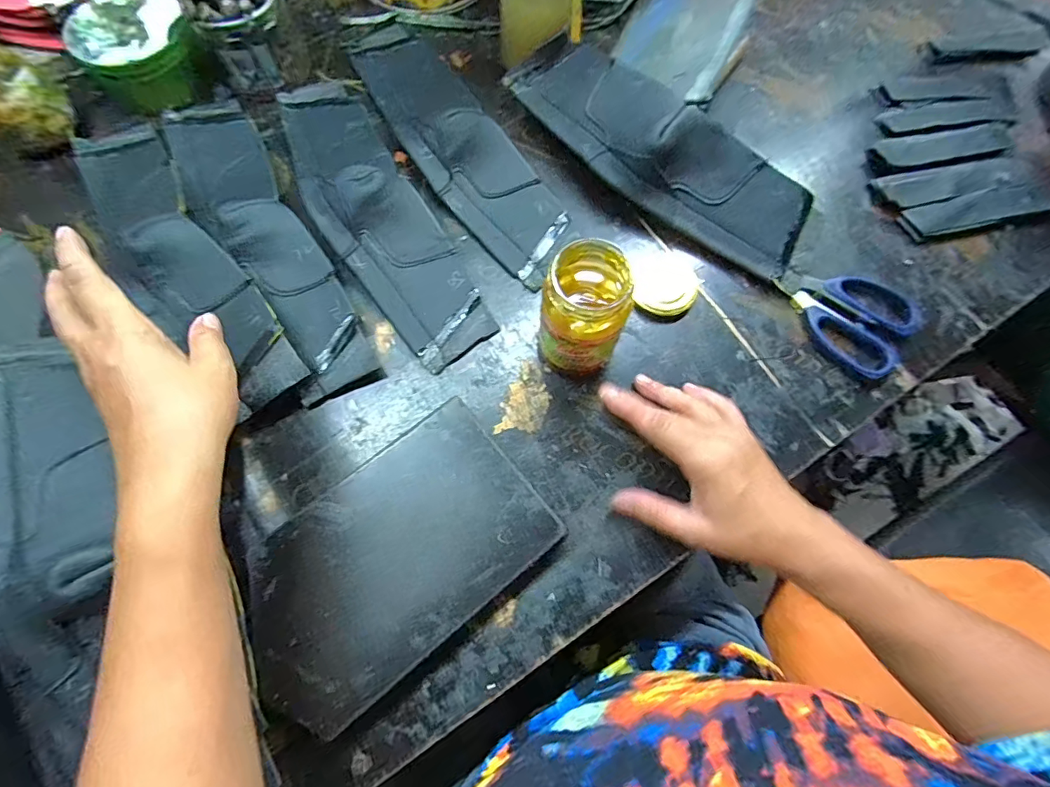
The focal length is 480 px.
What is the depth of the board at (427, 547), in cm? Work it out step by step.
Endpoints: (261, 696), (522, 473)
Real size ~ 24.2 cm
Apparent size = sqrt((522 - 261)**2 + (696 - 473)**2) = 343 px
Depth = focal length * real size / apparent size = 480 * 24.2 / 343 = 33.9 cm
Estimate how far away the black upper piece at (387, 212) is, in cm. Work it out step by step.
Endpoints: (292, 91), (461, 356)
Real size ~ 27.2 cm
Apparent size = sqrt((461 - 292)**2 + (356 - 91)**2) = 314 px
Depth = focal length * real size / apparent size = 480 * 27.2 / 314 = 41.6 cm
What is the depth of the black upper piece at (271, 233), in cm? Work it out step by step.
Endpoints: (190, 109), (344, 389)
Real size ~ 27.6 cm
Apparent size = sqrt((344 - 190)**2 + (389 - 109)**2) = 320 px
Depth = focal length * real size / apparent size = 480 * 27.6 / 320 = 41.4 cm
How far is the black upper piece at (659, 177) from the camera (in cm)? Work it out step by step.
Endpoints: (524, 64), (795, 243)
Real size ~ 28.8 cm
Apparent size = sqrt((795 - 524)**2 + (243 - 64)**2) = 325 px
Depth = focal length * real size / apparent size = 480 * 28.8 / 325 = 42.5 cm
